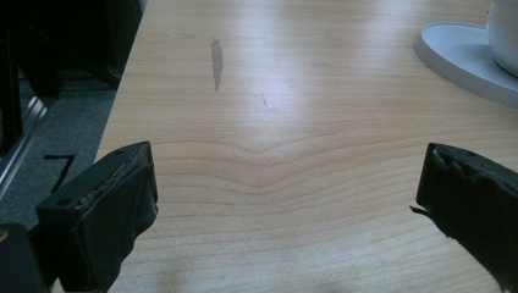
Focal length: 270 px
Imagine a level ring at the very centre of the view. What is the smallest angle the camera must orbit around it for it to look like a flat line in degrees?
46
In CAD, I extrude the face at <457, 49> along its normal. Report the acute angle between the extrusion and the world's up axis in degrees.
4
